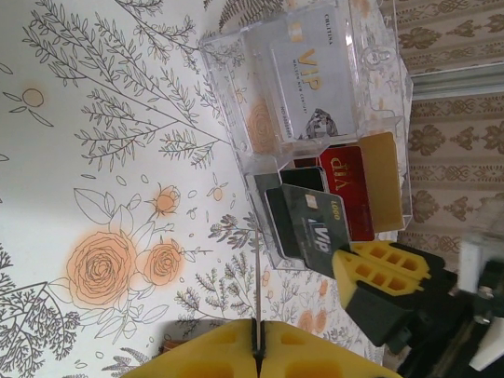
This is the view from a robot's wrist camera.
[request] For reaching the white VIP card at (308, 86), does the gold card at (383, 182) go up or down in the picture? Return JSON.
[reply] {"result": "up"}
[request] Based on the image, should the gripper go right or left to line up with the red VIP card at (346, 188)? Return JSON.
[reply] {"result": "right"}
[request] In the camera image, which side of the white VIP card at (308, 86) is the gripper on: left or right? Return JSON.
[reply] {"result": "left"}
